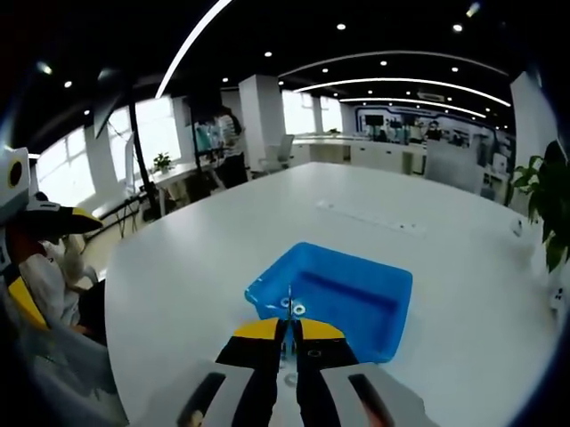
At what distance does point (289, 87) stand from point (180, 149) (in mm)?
3178

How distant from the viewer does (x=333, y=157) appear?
130.67 inches

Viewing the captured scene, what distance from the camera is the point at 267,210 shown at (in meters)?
0.52

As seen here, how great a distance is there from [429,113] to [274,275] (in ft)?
21.32

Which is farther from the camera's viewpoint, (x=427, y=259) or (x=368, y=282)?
(x=427, y=259)

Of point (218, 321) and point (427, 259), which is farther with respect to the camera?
point (427, 259)

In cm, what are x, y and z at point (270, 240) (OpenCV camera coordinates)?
(-3.5, 2.8, 38.5)

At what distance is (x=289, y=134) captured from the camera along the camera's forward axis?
2.09 meters

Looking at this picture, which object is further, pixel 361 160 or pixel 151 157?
pixel 151 157

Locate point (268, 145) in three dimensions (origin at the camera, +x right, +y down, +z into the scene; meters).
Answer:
(-0.381, -1.656, 3.557)

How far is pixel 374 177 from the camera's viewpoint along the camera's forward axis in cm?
73.7

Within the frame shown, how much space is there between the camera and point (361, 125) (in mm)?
5368

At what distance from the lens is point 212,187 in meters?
2.13

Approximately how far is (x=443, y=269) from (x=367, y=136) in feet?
16.96

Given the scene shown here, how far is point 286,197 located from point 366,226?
292 millimetres

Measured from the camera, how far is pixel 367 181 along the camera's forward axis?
0.69 meters

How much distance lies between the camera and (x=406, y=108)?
13.305 ft

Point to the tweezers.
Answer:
(289,301)
